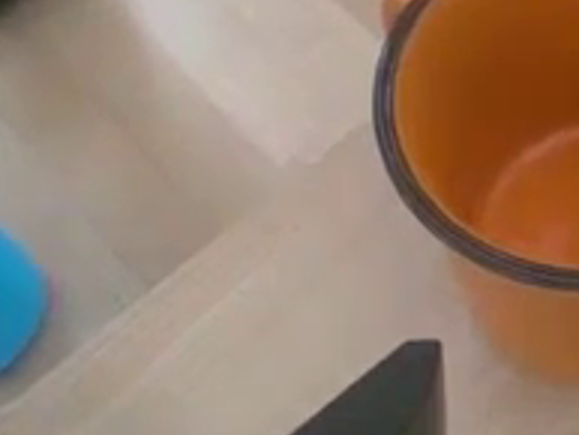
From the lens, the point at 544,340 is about 265 millimeters away.
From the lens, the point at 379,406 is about 86 millimeters away.
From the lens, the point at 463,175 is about 295 millimeters away.
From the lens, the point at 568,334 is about 253 millimeters away.
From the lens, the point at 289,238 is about 352 millimeters away.
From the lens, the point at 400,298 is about 327 millimeters away.
